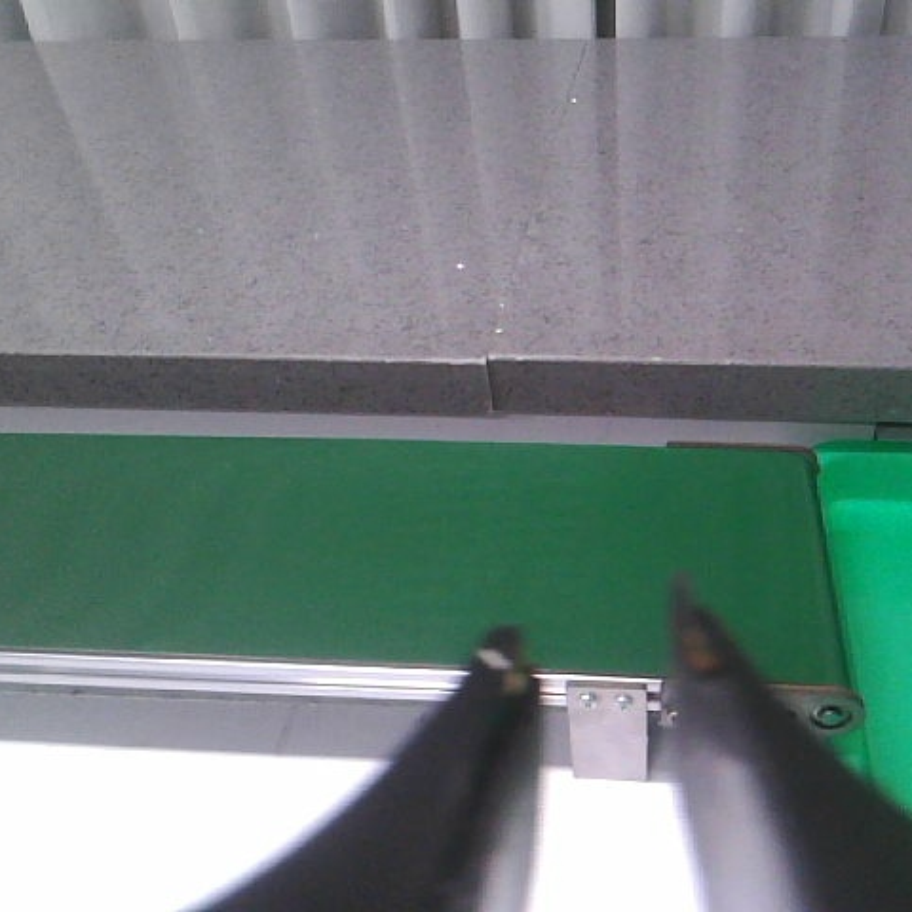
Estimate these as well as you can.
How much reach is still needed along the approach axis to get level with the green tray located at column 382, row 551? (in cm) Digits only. 29.8
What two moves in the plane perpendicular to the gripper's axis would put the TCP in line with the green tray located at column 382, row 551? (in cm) left 10.1, down 13.7
